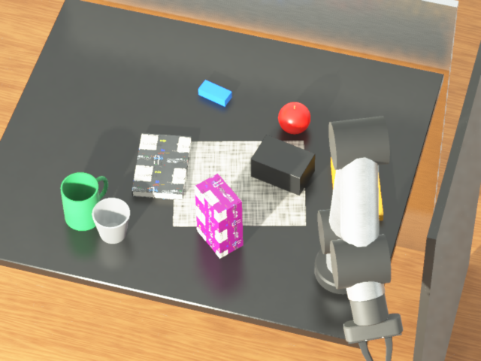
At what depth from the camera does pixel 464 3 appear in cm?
584.9

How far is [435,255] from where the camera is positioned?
3832mm

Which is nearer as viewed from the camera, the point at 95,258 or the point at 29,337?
the point at 95,258

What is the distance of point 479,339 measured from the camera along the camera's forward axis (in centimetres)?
509.6

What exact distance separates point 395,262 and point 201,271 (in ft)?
3.646

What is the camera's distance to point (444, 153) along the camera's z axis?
548.9 cm

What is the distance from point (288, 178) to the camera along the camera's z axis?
14.330 ft

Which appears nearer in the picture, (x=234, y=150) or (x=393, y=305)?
(x=234, y=150)

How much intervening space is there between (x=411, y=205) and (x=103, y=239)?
112.1cm

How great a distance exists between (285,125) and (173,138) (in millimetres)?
270

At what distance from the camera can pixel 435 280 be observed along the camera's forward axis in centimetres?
399.6

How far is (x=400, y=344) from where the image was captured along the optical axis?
509.0 cm

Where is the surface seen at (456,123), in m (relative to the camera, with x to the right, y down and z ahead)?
(0.644, -0.169, 5.556)

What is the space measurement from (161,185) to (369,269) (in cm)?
84.6

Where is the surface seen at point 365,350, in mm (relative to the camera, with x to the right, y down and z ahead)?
(254, 344, 3779)

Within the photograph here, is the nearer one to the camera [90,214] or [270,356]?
[90,214]

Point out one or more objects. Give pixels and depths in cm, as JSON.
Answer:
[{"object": "box", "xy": [219, 215], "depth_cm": 416.4}, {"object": "block", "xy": [215, 92], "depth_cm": 457.0}]

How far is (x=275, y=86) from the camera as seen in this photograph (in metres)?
4.609
